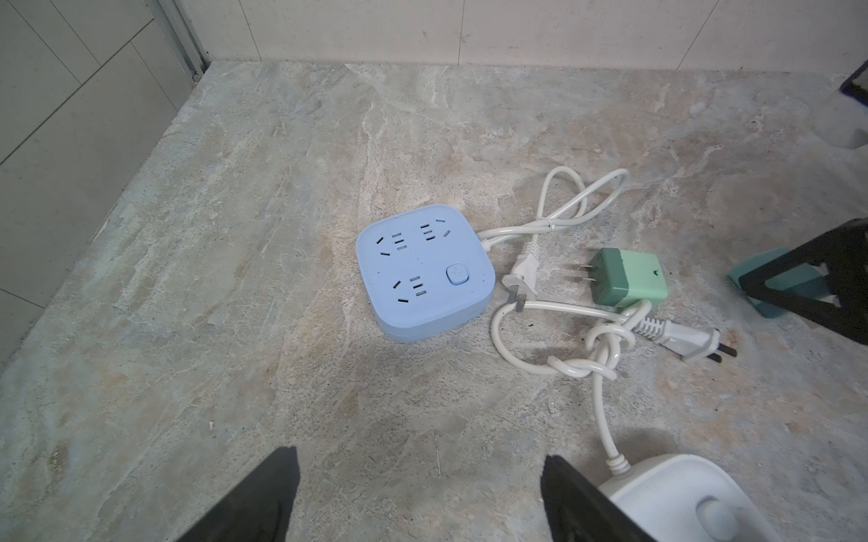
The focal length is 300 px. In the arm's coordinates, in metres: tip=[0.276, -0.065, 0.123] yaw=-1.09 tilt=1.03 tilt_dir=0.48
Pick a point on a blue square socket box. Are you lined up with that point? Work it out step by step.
Blue square socket box: at (422, 277)
Spot straight below the gripper: (414, 479)
Offset right in the picture ≈ 0.006 m
Offset up in the picture ≈ 0.121 m
Picture right, in the arm's axes = (cos(yaw), sin(yaw)) = (cos(-1.09), sin(-1.09)) = (0.462, -0.887)
Picture up, in the arm's axes = (-sin(yaw), cos(yaw)) = (0.887, 0.462)
Move = offset right × picture right + offset up × picture up = 0.006 × (0.462, -0.887) + 0.121 × (0.887, 0.462) = (0.110, 0.051) m
New position = tip + move = (0.276, -0.065) + (0.110, 0.051) = (0.386, -0.014) m
Length of the move = √(0.110² + 0.051²) = 0.121 m
Lined up (within 0.02 m)? 0.121 ≥ 0.02, so no
